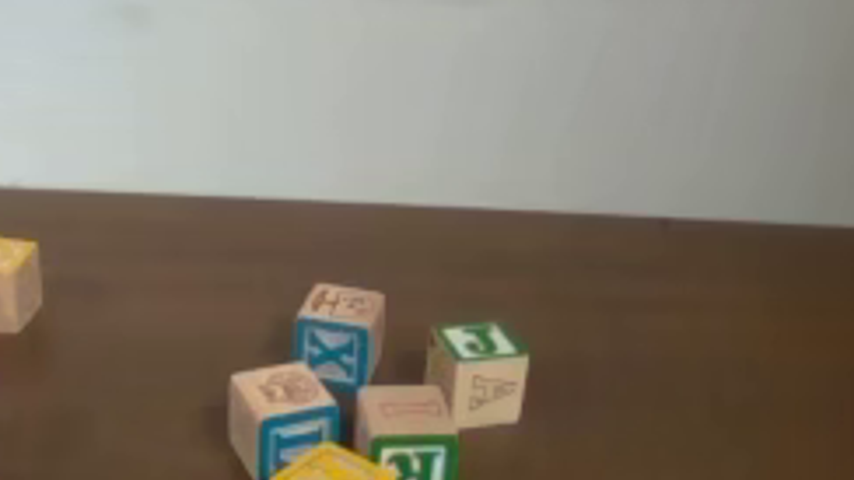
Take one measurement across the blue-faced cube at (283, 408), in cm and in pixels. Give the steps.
Actual size ≈ 3.8 cm
Edges: (232, 441), (321, 385)
Size in the image = sqrt((321 - 232)^2 + (441 - 385)^2) = 105 px
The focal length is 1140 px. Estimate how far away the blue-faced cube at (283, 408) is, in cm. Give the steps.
Depth = focal length * actual size / size in the image = 1140 * 3.8 / 105 = 41.3 cm
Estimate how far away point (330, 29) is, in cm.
60.0
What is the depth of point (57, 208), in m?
0.625
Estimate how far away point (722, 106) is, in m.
0.614
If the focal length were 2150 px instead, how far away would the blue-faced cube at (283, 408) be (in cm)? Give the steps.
Depth = focal length * actual size / size in the image = 2150 * 3.8 / 105 = 77.8 cm
